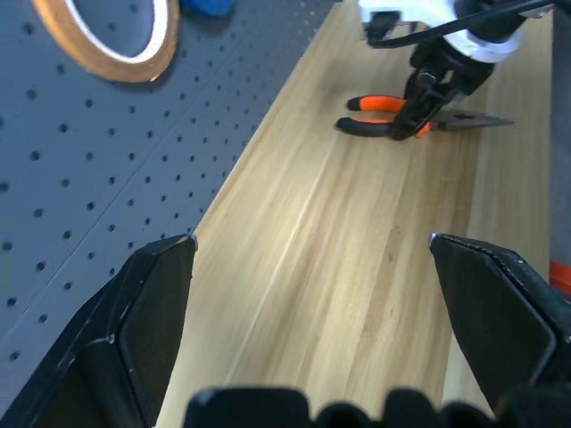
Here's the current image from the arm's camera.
whether the spot at (x=61, y=35) is farther from the viewer than the spot at (x=70, y=201)
(yes/no)
No
depth of the spot at (x=261, y=27)
Give it in mm.
380
Estimate, in the real 3D scene, the distance from the spot at (x=70, y=201) to the spot at (x=261, y=27). Give it in mm.
275
How far away does the spot at (x=293, y=303) sit from the point where this was shot in mm?
300
Distance, the spot at (x=293, y=303) to the spot at (x=463, y=113) in mm?
263
